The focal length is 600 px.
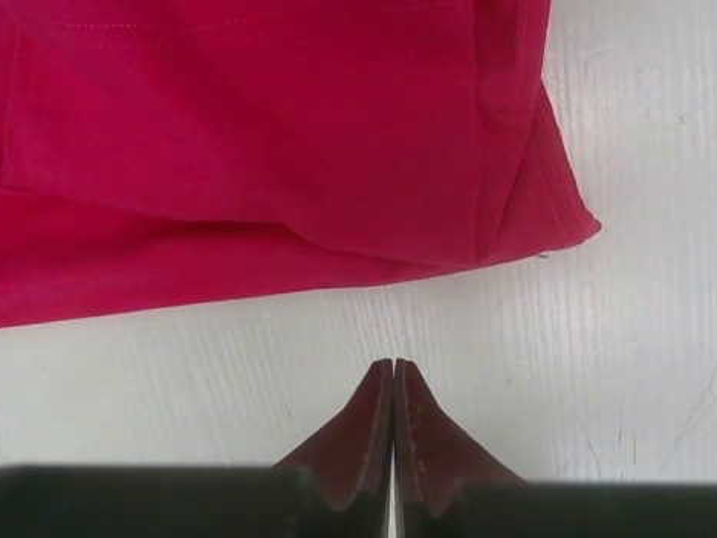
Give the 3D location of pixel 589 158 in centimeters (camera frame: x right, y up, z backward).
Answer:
(9.3, 4.5, -23.7)

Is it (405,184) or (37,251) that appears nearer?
(405,184)

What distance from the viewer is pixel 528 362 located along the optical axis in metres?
0.262

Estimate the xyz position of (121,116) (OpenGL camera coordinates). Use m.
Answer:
(-0.092, 0.059, -0.240)

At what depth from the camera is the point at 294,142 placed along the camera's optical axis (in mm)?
239

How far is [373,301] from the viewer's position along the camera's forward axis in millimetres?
262

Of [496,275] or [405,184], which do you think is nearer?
[405,184]

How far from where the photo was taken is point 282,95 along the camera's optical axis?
23.4cm

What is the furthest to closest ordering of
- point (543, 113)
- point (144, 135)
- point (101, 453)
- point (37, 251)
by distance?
point (101, 453), point (37, 251), point (144, 135), point (543, 113)

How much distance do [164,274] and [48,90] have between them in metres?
0.083

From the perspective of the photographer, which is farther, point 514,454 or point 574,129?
point 514,454

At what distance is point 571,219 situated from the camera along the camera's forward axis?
0.706 ft

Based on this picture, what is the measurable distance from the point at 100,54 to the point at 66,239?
0.269 ft

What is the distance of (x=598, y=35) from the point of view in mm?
225

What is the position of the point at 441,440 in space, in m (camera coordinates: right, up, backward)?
(0.013, -0.026, -0.090)

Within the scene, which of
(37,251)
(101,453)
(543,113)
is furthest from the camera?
(101,453)

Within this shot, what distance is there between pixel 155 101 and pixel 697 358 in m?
0.253

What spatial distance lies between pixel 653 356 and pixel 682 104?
0.352ft

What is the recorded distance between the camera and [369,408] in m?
0.105

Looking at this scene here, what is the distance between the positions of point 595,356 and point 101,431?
9.37 inches

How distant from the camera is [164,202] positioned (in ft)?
0.810

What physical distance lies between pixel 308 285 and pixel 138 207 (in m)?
0.076

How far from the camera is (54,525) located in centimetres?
3.2
